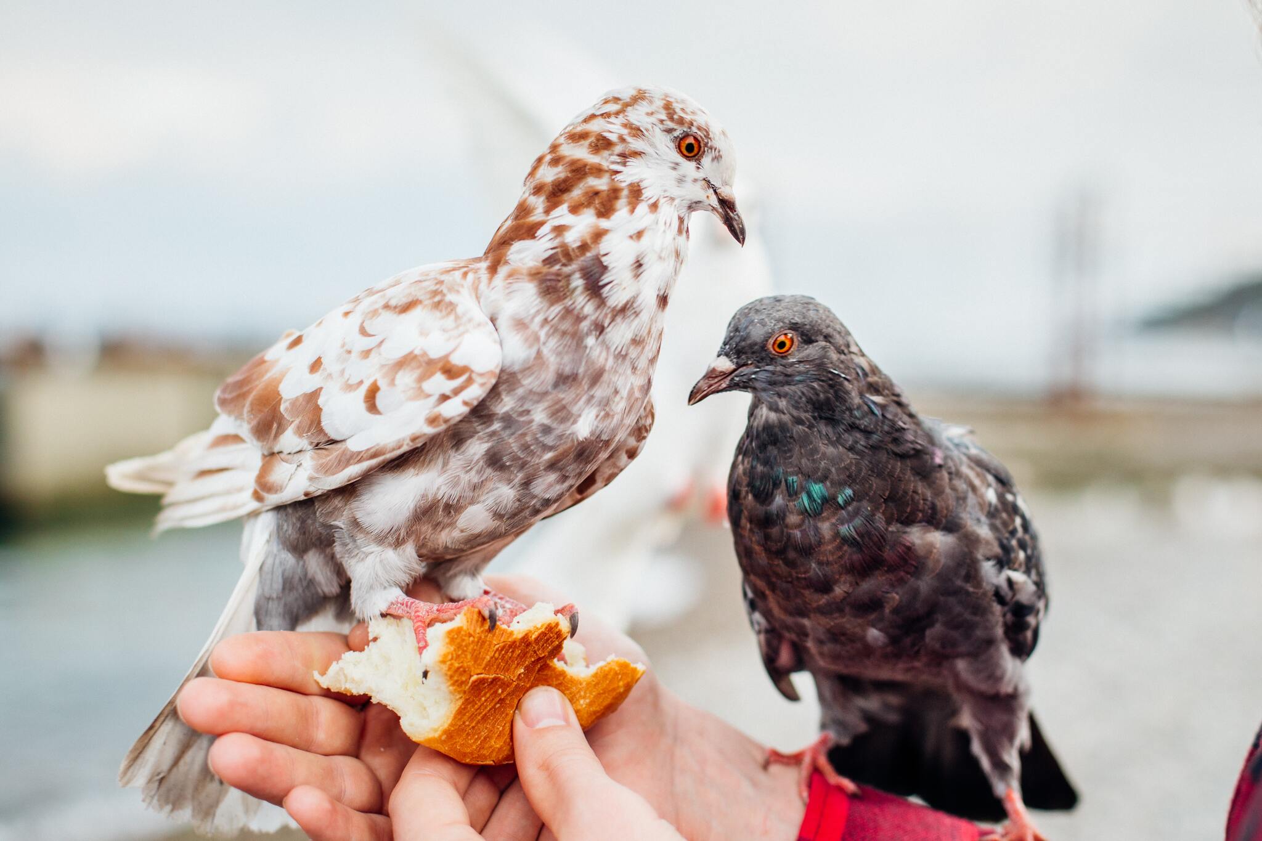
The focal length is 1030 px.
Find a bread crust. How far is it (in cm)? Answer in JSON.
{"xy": [492, 681], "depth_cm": 27.5}
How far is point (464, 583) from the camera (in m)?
0.320
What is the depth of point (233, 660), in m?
0.294
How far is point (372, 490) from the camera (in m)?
0.280
